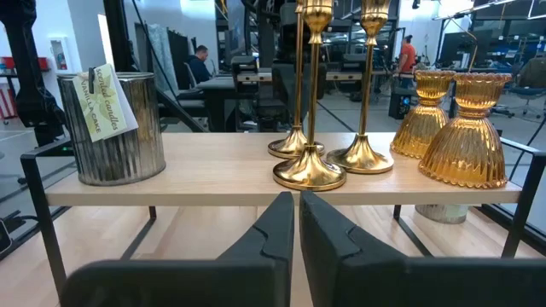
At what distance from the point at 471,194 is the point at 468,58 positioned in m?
4.305

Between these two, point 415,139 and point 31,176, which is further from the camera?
point 415,139

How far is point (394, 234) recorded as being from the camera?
0.416 m

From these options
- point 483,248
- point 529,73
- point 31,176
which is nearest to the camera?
point 31,176

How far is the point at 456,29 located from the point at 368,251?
515.2 centimetres

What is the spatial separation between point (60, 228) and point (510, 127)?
548.6cm

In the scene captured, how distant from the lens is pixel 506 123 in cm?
442.6

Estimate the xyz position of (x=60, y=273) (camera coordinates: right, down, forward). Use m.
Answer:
(-0.188, 0.106, 0.246)

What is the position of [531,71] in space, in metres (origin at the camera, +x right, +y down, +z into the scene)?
(4.315, -1.390, 4.562)

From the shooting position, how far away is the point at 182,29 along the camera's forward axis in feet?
16.152

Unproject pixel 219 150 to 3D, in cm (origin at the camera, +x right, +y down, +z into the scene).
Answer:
(-6.0, -0.5, 32.8)

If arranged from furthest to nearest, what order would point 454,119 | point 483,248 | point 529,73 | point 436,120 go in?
1. point 529,73
2. point 483,248
3. point 436,120
4. point 454,119

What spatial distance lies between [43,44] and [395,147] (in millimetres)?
5532

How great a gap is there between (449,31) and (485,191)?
16.162 ft

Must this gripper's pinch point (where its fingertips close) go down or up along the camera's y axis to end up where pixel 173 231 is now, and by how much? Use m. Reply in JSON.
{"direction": "down", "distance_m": 0.098}

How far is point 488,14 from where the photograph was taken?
409.0 centimetres

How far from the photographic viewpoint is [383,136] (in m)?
0.391

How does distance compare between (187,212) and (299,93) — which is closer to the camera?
(299,93)

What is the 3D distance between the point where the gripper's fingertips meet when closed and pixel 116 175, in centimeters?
18.7

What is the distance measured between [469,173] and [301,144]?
16.0 centimetres

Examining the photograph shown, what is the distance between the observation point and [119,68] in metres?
0.690

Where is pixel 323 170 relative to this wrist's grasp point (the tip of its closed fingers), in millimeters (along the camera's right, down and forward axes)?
(34, -5, 127)

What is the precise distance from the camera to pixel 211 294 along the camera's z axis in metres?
0.036

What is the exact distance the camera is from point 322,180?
230 mm

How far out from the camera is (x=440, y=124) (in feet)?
0.984

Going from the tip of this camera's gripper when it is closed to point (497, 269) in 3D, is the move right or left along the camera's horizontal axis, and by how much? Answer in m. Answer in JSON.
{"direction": "right", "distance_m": 0.018}

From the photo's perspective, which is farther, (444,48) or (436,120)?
(444,48)
